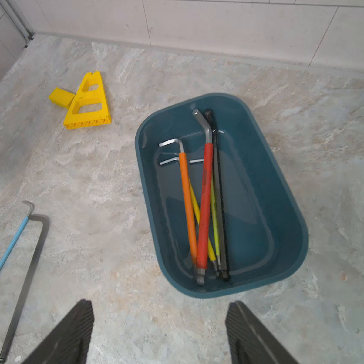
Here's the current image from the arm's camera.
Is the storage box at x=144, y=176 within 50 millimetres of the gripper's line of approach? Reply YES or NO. YES.
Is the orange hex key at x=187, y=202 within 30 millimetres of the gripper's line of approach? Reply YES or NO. NO.
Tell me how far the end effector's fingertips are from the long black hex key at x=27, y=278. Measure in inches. Roughly 12.9 inches.
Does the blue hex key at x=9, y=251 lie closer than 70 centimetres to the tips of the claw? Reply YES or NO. YES.
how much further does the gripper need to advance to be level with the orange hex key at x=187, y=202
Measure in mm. Roughly 204 millimetres.
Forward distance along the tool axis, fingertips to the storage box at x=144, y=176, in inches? Roughly 7.6 inches.
